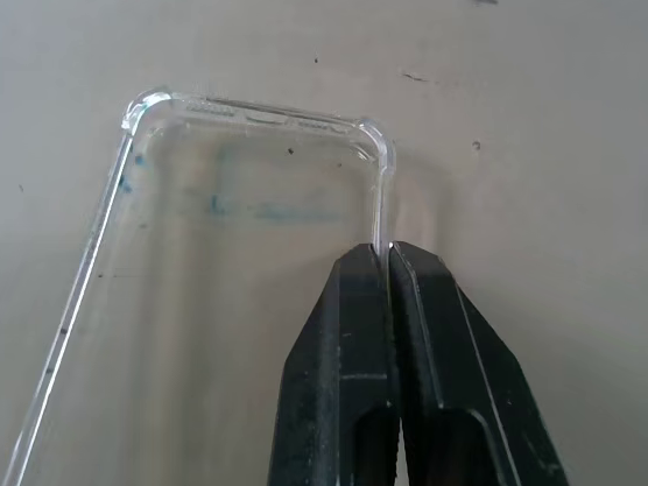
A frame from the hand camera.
### how far away is the spot at (37, 378) from the spot at (12, 163)
Report lengths in millimeters. Number only.
48

### Distance of the spot at (37, 378) from the lens? Report lengths in millimeters. Number only.
93

### Tell me if the spot at (49, 169) is nearer to the camera than 61 mm. Return a boolean.
False

### How far would I have to move to get from the spot at (115, 477) to the spot at (113, 344) in a straight line? Report lengths in millimeters. Number only.
25

